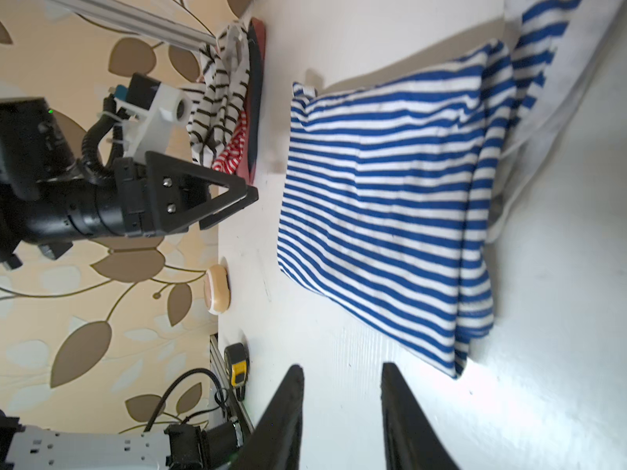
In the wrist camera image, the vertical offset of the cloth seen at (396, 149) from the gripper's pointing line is 0.055 m up.
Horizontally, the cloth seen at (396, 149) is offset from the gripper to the right.
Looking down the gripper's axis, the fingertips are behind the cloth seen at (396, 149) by 0.122 m.
